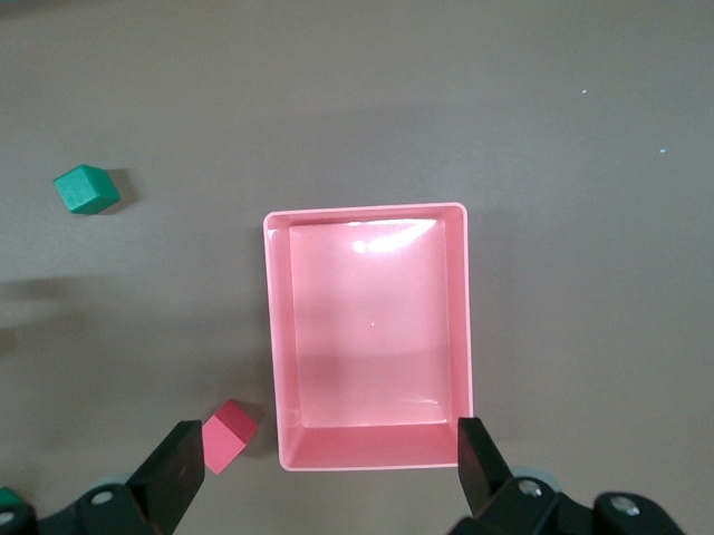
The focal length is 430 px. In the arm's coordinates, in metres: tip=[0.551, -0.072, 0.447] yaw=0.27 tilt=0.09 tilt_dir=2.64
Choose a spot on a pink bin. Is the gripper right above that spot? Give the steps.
Pink bin: pixel (368, 283)
Where the gripper would land: (369, 294)
Offset right in the image ≈ 0.000 m
Offset up in the image ≈ 0.016 m
Image right, in the arm's axes = (cos(yaw), sin(yaw)) = (cos(0.27), sin(0.27)) = (0.964, 0.267)
Image up, in the arm's axes = (-sin(yaw), cos(yaw)) = (-0.267, 0.964)
Move = offset right × image right + offset up × image up = 0.000 × (0.964, 0.267) + 0.016 × (-0.267, 0.964) = (-0.004, 0.015) m
New position = tip + move = (0.551, -0.072) + (-0.004, 0.015) = (0.547, -0.057) m
Distance to move = √((-0.004)² + 0.015²) = 0.016 m
Lined up (within 0.02 m)? 0.016 < 0.02, so yes
